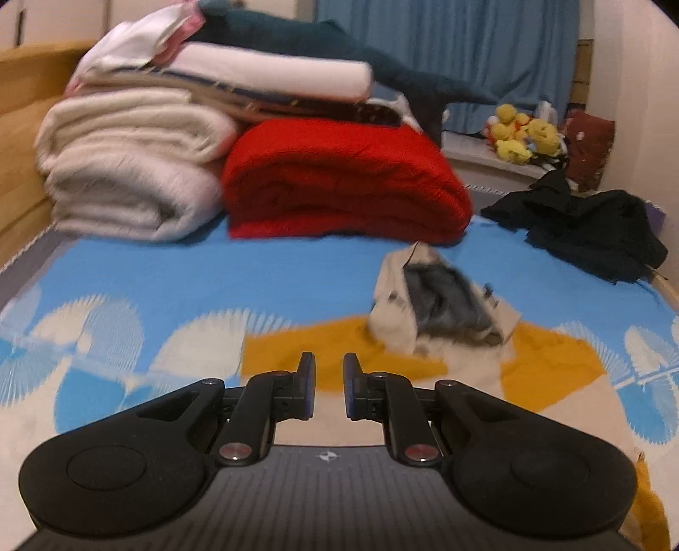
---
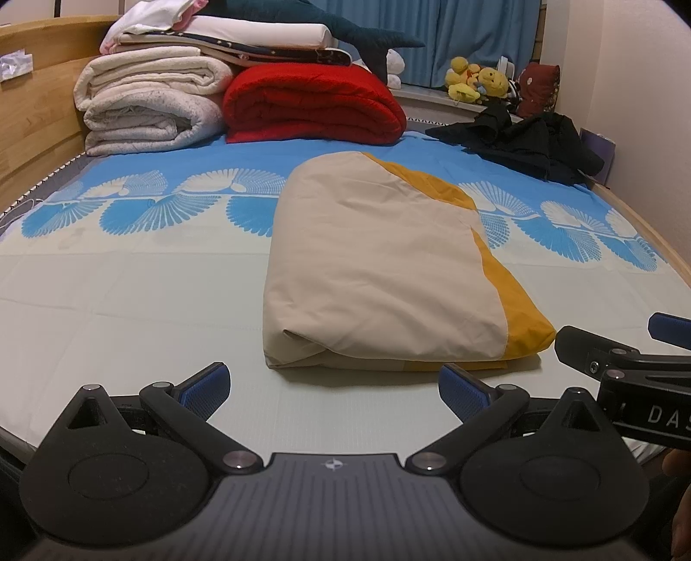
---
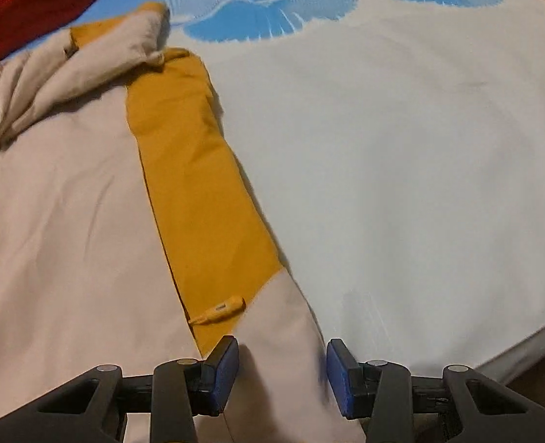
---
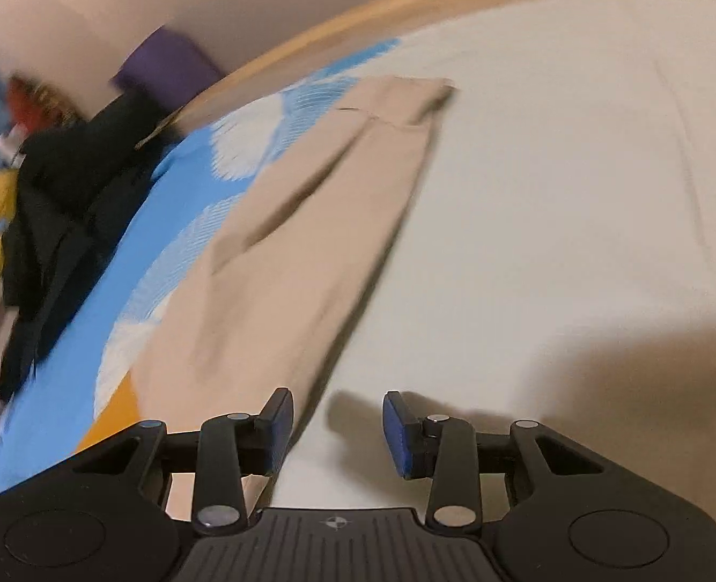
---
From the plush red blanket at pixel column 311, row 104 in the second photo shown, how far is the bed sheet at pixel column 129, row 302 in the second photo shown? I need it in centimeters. About 78.1 centimeters.
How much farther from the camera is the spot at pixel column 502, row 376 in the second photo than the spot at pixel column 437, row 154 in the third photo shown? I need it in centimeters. 7.9 centimeters.
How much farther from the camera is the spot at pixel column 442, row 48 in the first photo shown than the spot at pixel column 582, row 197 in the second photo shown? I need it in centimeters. 50.1 centimeters.
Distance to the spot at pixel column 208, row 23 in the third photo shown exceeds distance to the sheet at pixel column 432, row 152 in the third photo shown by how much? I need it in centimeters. About 22.4 centimeters.
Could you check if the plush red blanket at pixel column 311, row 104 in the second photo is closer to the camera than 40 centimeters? Nope.
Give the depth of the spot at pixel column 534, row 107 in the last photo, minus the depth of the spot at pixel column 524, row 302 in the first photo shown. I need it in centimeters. -33.5 centimeters.
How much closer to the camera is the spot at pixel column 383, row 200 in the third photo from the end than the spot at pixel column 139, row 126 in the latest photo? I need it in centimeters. 13.7 centimeters.
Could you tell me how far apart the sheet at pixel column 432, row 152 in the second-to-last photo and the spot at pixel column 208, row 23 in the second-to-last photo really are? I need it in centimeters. About 38.0 centimeters.
